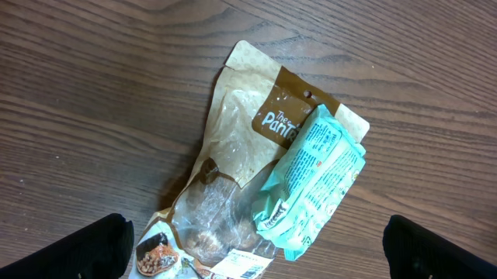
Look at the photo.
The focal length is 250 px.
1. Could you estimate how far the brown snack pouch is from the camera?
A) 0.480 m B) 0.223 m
B)
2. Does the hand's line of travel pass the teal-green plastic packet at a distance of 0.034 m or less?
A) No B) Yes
A)
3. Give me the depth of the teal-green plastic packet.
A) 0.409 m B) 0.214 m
B)
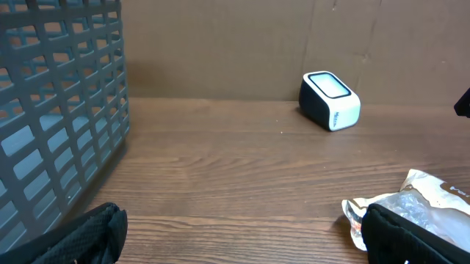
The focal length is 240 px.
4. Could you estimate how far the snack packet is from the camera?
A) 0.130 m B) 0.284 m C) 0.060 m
B)
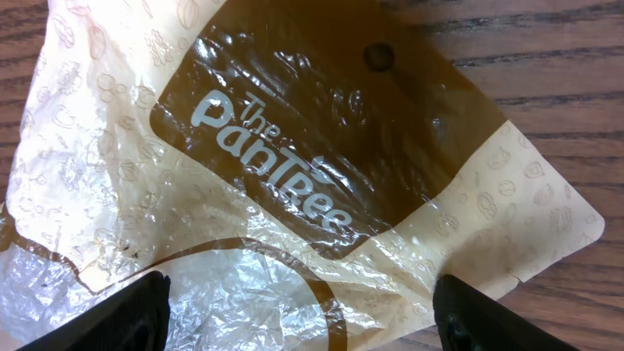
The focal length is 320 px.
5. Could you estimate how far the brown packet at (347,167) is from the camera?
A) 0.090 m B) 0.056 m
A)
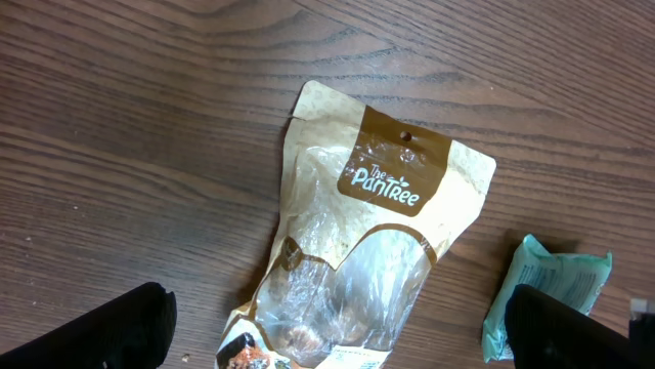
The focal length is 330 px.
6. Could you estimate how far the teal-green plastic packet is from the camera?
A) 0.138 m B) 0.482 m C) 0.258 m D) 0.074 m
C)
